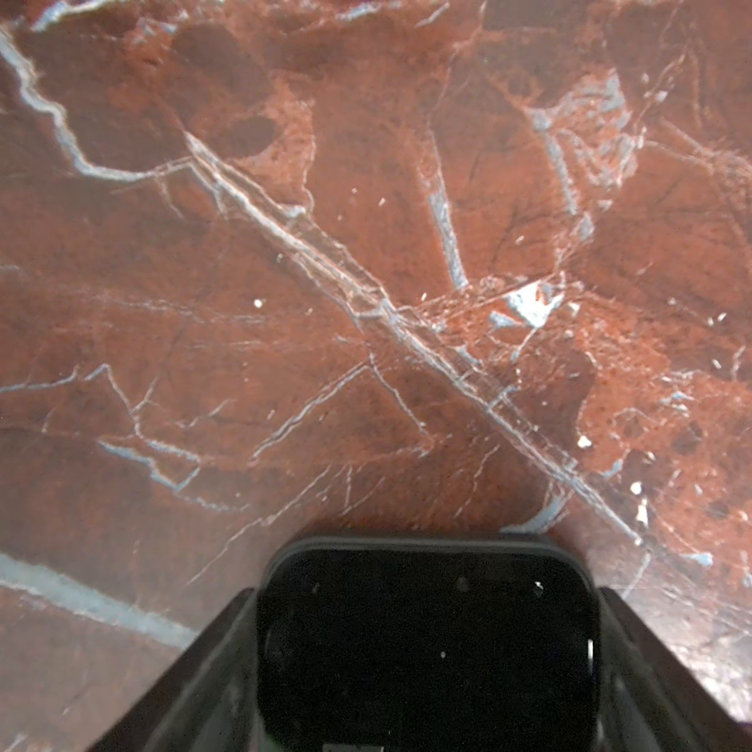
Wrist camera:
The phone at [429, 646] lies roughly 1 centimetre from the fingertips.
